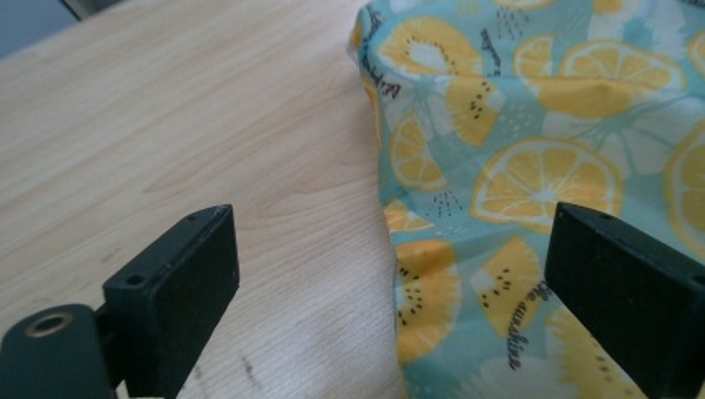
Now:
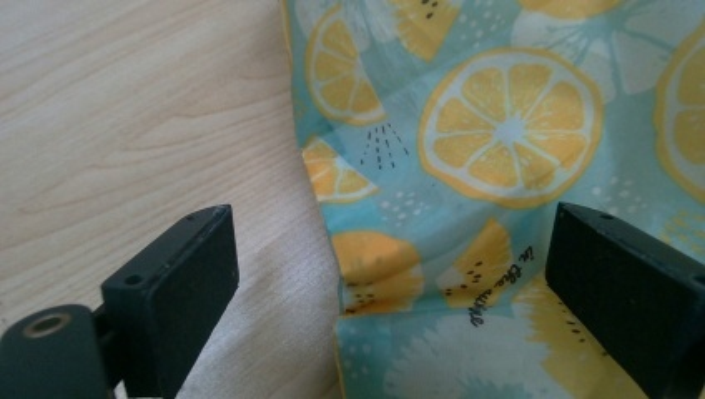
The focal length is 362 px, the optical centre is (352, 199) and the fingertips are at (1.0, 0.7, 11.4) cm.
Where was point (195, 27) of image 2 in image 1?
[308, 126]
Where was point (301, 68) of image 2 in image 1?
[386, 152]
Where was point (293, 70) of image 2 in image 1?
[380, 153]
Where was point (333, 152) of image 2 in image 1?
[407, 209]
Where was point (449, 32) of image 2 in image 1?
[493, 127]
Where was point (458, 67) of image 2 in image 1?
[501, 150]
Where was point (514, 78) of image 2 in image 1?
[547, 158]
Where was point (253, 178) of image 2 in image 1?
[349, 240]
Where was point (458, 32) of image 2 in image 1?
[499, 127]
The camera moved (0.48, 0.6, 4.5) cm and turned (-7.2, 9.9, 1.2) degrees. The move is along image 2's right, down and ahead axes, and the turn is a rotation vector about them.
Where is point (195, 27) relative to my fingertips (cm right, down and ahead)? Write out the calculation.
In image 1: (308, 126)
Lens distortion: small
Corrected for the turn = (308, 126) rotated by (7.2, -9.9, -1.2) degrees = (237, 75)
Parallax in y = 75 - 27 = 48 px
Pixels from centre = 75 - 199 = -124 px
Depth = (focal length * move down - pixels from centre * move ahead) / parallax = (362 * 0.6 - (-124) * 4.5) / 48 = (217.2 - (-558)) / 48 = 775.2 / 48 = 16.2 cm
Right of the camera = (x - centre x) * depth / focal length = (195 - 352) * 16.2 / 362 = -7.0 cm
Down from the camera = (y - centre y) * depth / focal length = (27 - 199) * 16.2 / 362 = -7.7 cm
Offset = (right, down, depth) - fingertips = (-7.0, -7.7, 16.2) - (1.0, 0.7, 11.4) = (-8.0, -8.4, 4.8) cm
Between the fingers? no
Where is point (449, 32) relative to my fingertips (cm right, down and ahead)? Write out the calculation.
In image 1: (493, 127)
Lens distortion: small
Corrected for the turn = (493, 127) rotated by (7.2, -9.9, -1.2) degrees = (426, 81)
Parallax in y = 81 - 32 = 49 px
Pixels from centre = 81 - 199 = -118 px
Depth = (focal length * move down - pixels from centre * move ahead) / parallax = (362 * 0.6 - (-118) * 4.5) / 49 = (217.2 - (-531)) / 49 = 748.2 / 49 = 15.3 cm
Right of the camera = (x - centre x) * depth / focal length = (449 - 352) * 15.3 / 362 = 4.1 cm
Down from the camera = (y - centre y) * depth / focal length = (32 - 199) * 15.3 / 362 = -7.1 cm
Offset = (right, down, depth) - fingertips = (4.1, -7.1, 15.3) - (1.0, 0.7, 11.4) = (3.1, -7.8, 3.9) cm
Between the fingers? no
